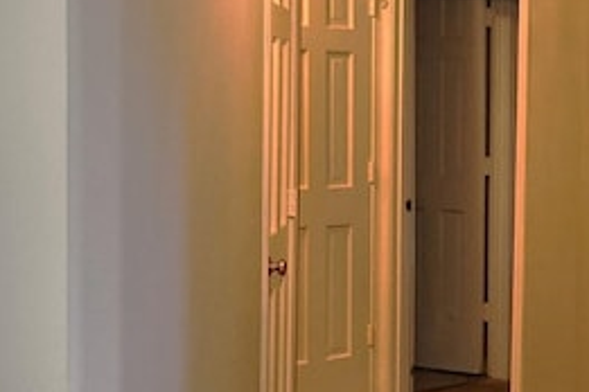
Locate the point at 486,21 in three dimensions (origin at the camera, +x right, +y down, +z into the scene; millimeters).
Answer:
(999, -910, 7177)

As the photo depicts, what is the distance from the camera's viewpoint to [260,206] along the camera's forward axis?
395cm

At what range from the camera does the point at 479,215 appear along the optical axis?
728 centimetres

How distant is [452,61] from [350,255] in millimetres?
1439

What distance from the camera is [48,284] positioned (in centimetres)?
186

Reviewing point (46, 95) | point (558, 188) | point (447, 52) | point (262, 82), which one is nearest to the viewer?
point (46, 95)

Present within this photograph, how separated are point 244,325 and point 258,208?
390mm

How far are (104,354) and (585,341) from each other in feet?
11.6

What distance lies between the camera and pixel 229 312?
11.2 ft

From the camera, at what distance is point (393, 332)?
6.51 meters

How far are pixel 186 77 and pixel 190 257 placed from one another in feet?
1.26

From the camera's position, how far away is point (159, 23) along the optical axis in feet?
8.29

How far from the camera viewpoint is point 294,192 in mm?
4763

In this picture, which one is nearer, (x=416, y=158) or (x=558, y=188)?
(x=558, y=188)

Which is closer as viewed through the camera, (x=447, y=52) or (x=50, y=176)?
(x=50, y=176)

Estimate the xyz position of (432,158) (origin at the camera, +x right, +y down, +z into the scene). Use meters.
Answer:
(0.74, -0.20, 7.36)

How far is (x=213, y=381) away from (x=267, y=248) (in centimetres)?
91

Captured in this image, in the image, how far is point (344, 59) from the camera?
6.28 m

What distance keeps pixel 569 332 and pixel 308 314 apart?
116 centimetres

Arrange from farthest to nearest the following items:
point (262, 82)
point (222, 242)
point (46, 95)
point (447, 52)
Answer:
point (447, 52) > point (262, 82) > point (222, 242) > point (46, 95)

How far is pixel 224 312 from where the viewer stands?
11.0ft

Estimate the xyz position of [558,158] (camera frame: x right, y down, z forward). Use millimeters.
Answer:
(1142, -159, 5934)

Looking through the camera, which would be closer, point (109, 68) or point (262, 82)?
point (109, 68)
